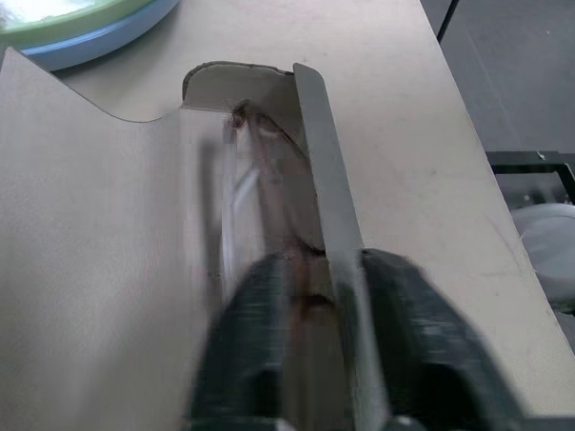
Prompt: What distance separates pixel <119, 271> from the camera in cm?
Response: 11.4 cm or so.

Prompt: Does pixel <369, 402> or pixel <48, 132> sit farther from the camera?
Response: Pixel <48, 132> sits farther back.

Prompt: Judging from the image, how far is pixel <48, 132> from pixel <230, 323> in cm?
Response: 9.6 cm

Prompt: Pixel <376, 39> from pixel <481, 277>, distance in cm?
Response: Looks like 13.4 cm.

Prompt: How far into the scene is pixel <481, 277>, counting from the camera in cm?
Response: Close to 14.6 cm.

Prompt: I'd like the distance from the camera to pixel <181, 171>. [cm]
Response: The depth is 14.4 cm.

